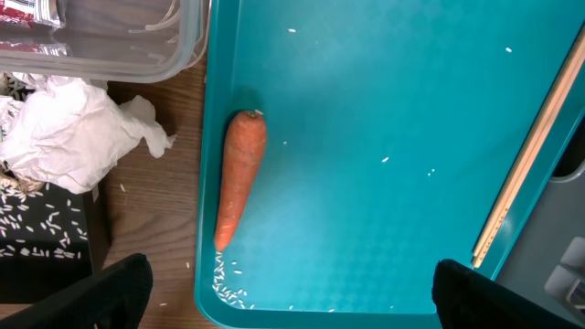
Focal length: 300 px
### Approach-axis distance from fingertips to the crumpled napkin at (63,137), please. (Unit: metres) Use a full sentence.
Ignoring sideways offset, the crumpled napkin at (63,137) is ahead of the fingertips along the approach axis by 0.083 m.

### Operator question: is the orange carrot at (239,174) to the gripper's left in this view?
yes

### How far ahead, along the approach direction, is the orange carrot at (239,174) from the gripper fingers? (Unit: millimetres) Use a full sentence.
The along-axis distance from the fingertips to the orange carrot at (239,174) works out to 125 mm.

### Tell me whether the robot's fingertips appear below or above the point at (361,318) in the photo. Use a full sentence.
The robot's fingertips appear above the point at (361,318) in the photo.

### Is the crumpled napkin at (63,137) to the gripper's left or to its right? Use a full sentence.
To line up with the crumpled napkin at (63,137), the gripper must shift left.

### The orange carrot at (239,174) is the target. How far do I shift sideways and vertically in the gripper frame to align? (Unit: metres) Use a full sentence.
Aligning the claw with the orange carrot at (239,174) in gripper coordinates takes 0.039 m to the left and 0.031 m down.

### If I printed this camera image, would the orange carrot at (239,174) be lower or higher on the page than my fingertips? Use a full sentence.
In the camera image, the orange carrot at (239,174) appears higher than the fingertips.

